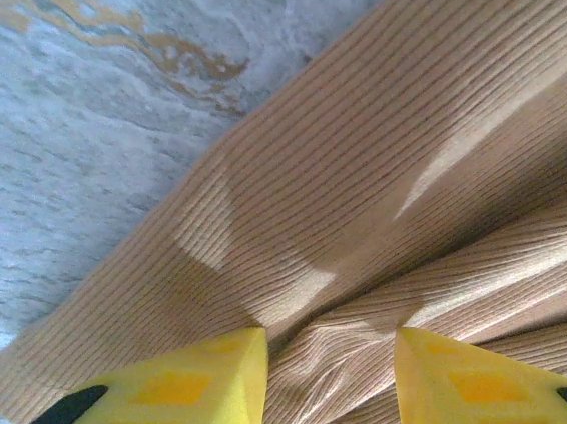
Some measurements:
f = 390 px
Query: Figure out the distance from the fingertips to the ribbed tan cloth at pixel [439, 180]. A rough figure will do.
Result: about 5 cm
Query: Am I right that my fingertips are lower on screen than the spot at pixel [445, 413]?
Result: no
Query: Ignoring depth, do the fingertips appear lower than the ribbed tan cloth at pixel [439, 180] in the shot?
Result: yes
